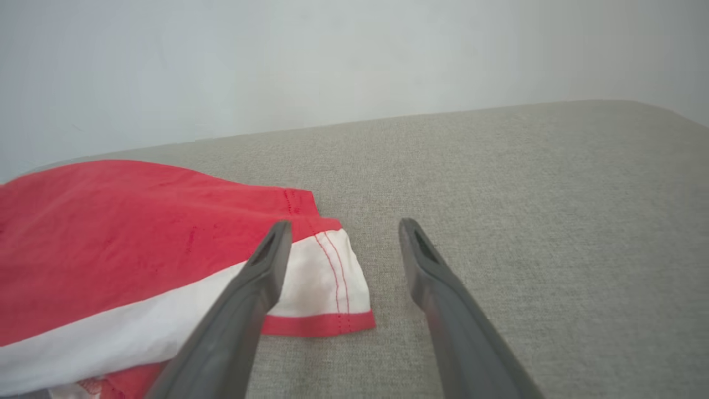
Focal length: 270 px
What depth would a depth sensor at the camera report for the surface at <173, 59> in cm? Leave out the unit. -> 52
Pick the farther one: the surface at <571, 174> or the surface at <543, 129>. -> surface at <543, 129>
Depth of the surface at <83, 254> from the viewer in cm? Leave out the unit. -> 14
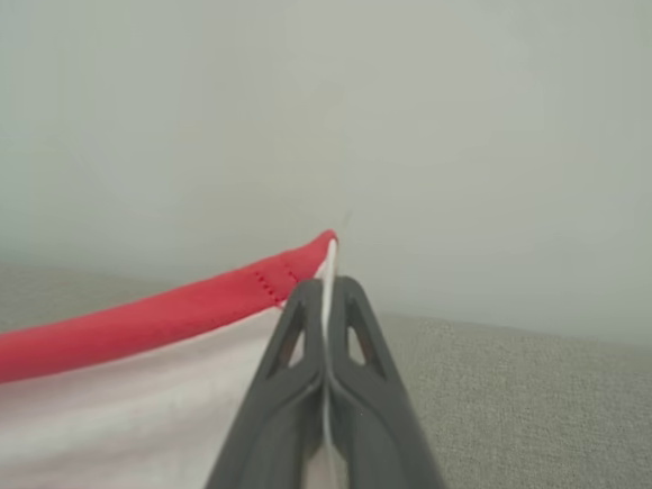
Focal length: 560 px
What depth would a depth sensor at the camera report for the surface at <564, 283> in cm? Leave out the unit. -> 49
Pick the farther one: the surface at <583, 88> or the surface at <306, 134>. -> surface at <306, 134>
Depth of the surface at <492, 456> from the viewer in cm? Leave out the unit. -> 24
